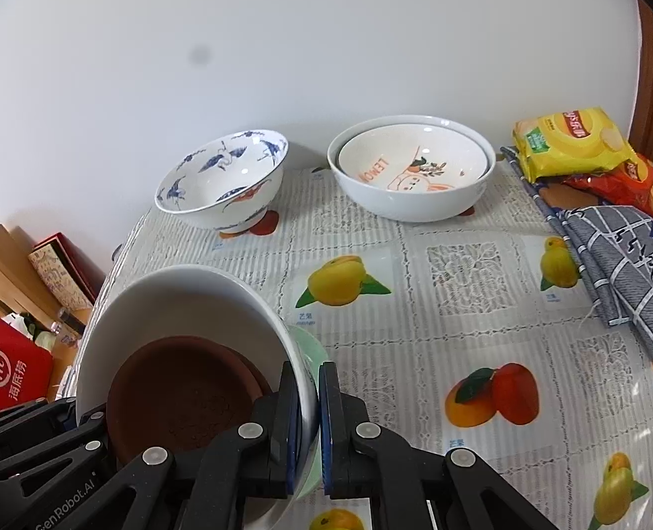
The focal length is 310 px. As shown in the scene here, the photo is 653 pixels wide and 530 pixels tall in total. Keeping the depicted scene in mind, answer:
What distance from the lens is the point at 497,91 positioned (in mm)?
356

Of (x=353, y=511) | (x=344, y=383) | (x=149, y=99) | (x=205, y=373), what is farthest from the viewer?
(x=149, y=99)

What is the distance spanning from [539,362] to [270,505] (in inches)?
9.40

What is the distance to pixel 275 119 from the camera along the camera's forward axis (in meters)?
0.409

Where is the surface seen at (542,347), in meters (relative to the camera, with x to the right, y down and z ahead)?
(0.191, 0.067, 0.213)

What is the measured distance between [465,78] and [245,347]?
1.468 ft

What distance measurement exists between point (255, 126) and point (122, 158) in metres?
0.251

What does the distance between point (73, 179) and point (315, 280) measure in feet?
1.790

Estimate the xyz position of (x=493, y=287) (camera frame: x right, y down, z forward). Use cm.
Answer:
(16.0, 1.9, 26.3)

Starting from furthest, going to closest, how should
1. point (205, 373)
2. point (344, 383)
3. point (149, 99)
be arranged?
point (149, 99), point (344, 383), point (205, 373)

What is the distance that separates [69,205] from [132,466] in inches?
26.79

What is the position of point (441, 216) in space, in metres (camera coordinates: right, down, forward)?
(0.119, -0.051, 0.300)

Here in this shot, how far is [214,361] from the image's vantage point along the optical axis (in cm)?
11.2

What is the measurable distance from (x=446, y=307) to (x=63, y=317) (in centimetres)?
69.9

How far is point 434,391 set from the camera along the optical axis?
21.3cm

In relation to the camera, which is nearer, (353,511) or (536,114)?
(353,511)

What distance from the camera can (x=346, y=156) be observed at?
363 millimetres

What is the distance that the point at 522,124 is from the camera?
1.123 ft

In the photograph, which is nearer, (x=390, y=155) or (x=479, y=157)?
(x=479, y=157)

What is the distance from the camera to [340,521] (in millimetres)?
159

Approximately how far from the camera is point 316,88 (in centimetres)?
37.9

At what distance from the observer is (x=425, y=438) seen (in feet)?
0.626

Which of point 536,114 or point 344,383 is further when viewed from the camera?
point 536,114
